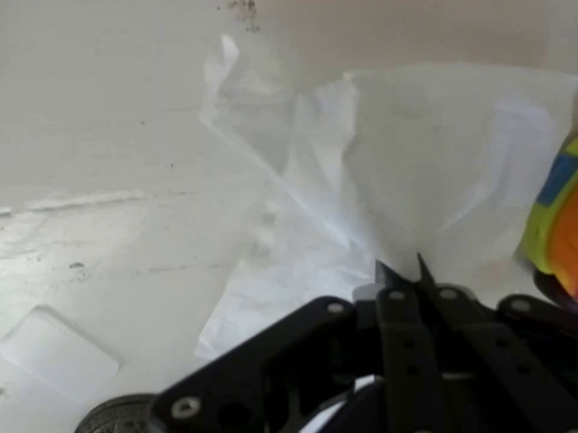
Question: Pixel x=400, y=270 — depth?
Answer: roughly 14.4 cm

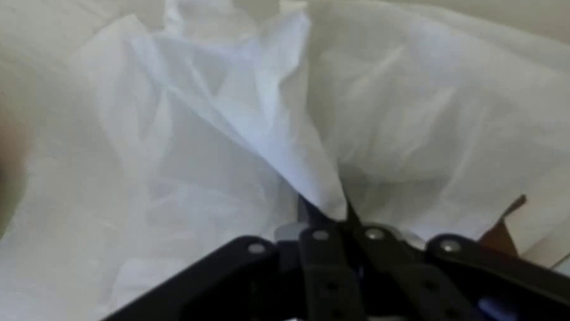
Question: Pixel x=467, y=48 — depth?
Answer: roughly 14.9 cm

